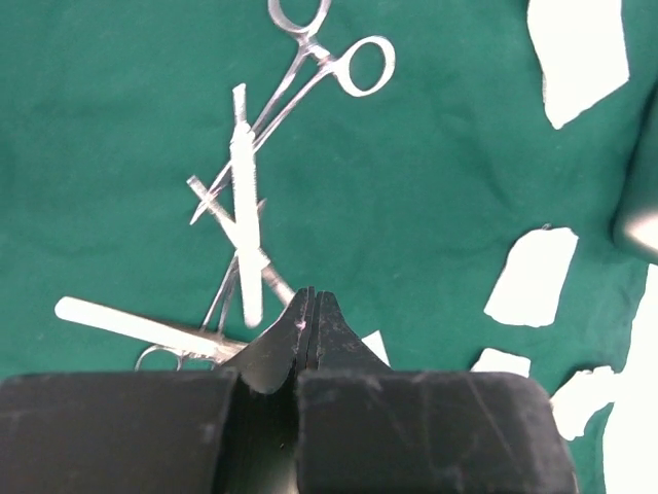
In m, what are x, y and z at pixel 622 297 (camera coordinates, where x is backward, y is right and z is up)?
(-0.314, 0.229, -0.036)

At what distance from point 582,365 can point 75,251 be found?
37.2 cm

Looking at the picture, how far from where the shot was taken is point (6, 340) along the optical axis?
0.642 ft

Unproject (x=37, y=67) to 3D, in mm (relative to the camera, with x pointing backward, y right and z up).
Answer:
(-157, -116, 73)

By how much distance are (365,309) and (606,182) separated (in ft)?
0.592

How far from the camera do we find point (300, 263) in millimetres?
225

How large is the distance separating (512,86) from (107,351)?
261mm

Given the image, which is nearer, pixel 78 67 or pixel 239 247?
pixel 78 67

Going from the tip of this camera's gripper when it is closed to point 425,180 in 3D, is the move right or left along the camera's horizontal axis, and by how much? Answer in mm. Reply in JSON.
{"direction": "right", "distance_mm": 58}

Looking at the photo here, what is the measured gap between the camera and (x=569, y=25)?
208mm

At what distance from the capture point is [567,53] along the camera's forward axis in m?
0.215

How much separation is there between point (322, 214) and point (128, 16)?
4.77 inches

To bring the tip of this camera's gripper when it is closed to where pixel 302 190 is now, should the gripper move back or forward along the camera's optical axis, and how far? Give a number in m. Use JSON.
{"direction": "forward", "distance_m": 0.059}

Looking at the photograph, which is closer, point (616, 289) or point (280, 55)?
point (280, 55)

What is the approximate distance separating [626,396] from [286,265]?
0.358 m

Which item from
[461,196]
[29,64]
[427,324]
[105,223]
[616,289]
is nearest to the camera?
[29,64]

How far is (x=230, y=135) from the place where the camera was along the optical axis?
0.617 ft

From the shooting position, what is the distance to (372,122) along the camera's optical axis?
0.205 m

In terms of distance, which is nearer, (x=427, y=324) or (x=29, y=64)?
(x=29, y=64)

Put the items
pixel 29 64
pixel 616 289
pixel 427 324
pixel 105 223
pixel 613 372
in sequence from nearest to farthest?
pixel 29 64
pixel 105 223
pixel 427 324
pixel 616 289
pixel 613 372

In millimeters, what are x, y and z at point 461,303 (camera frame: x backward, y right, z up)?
(-270, 87, -34)

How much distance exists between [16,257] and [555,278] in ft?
1.032

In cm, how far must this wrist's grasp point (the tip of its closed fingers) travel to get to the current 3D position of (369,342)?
12.2

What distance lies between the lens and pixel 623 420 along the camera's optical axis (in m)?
0.386

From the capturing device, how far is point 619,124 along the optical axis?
0.813ft

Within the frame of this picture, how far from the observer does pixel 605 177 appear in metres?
0.262

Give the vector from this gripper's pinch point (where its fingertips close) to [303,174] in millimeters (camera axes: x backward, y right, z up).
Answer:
(-56, -8, 56)
